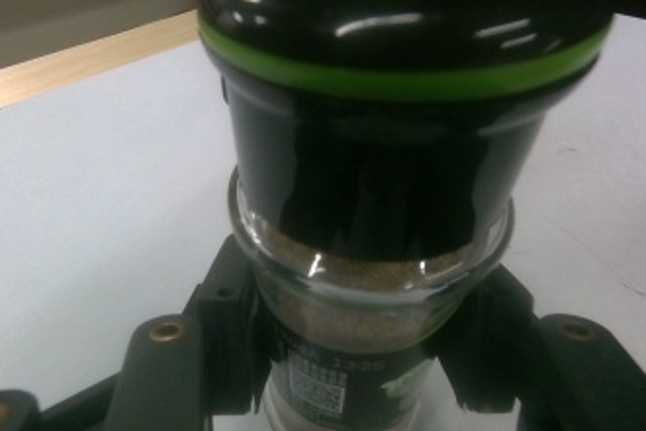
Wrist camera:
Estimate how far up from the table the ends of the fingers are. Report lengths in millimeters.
34 mm.

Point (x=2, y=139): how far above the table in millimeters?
0 mm.

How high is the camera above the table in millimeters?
121 mm.

